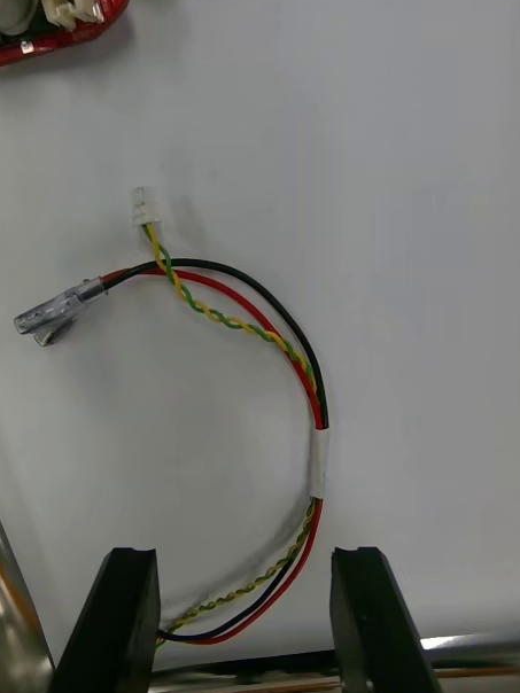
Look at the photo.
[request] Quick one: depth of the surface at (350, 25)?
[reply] 9.8 centimetres
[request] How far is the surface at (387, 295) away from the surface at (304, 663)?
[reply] 14.2 centimetres
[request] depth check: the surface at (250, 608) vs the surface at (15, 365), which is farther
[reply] the surface at (250, 608)
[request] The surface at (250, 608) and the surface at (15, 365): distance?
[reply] 11.4 centimetres
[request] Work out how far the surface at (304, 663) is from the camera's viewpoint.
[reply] 17.0 centimetres
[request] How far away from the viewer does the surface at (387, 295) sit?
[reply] 12.1 centimetres
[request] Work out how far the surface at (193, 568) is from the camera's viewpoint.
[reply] 15.5 centimetres
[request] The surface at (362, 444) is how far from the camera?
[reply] 13.9 centimetres
